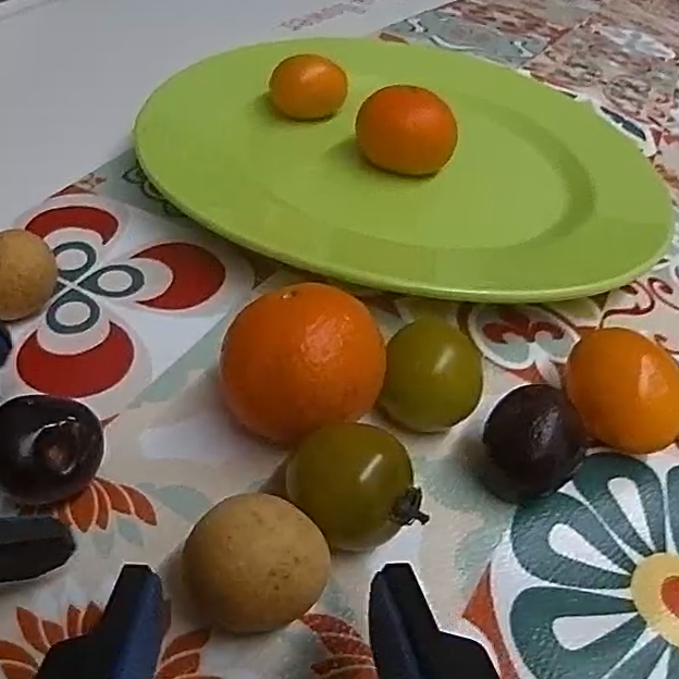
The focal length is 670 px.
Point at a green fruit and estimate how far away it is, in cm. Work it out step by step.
Location: (349, 474)
Edge pixels: (321, 428), (385, 541)
Span in the image = √((385 − 321)² + (541 − 428)²) = 130 px
Physical span ≈ 2.7 cm
Distance = focal length × physical span ÷ span in the image = 670 × 2.7 ÷ 130 = 13.9 cm
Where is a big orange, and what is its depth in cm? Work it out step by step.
Location: (300, 356)
Edge pixels: (222, 392), (379, 328)
Span in the image = √((379 − 222)² + (392 − 328)²) = 170 px
Physical span ≈ 3.8 cm
Distance = focal length × physical span ÷ span in the image = 670 × 3.8 ÷ 170 = 15.0 cm
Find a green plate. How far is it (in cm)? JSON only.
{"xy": [548, 204], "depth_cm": 24.1}
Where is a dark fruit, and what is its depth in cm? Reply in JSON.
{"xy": [40, 444], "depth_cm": 13.9}
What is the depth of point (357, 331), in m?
0.15
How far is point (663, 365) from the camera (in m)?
0.15
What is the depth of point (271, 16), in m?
0.41
